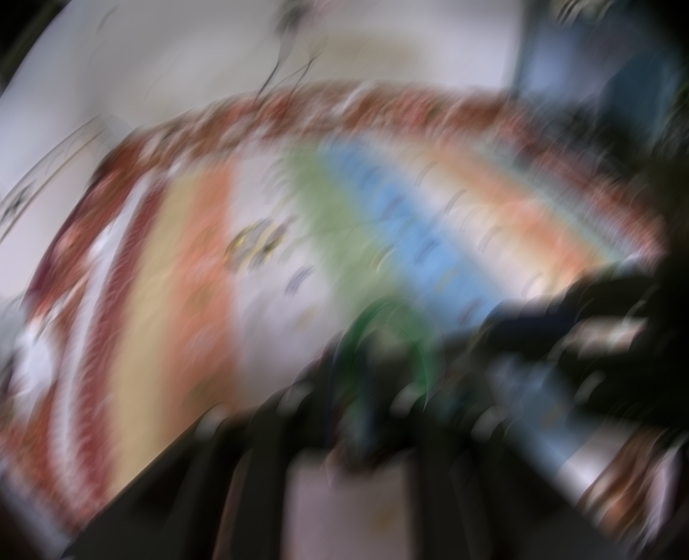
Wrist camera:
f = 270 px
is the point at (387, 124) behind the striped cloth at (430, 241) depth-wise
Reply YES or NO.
YES.
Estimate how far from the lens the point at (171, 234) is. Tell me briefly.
40.4 cm, roughly.
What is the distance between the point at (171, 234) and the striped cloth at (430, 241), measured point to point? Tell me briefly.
approx 45.9 cm
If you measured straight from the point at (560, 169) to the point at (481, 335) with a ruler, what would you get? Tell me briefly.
About 109.7 cm, straight-line.
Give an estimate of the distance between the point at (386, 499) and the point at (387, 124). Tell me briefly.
Roughly 99.5 cm.
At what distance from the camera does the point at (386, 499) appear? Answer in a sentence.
It's 17.5 cm away.
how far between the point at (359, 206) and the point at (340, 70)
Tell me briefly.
Just about 85.8 cm.
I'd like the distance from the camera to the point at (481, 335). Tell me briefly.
Around 13.8 cm.
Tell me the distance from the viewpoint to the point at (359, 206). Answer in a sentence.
I'd estimate 45.5 cm.
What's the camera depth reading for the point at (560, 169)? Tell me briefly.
Roughly 73.8 cm.
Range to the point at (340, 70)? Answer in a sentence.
It's about 84.8 cm away.
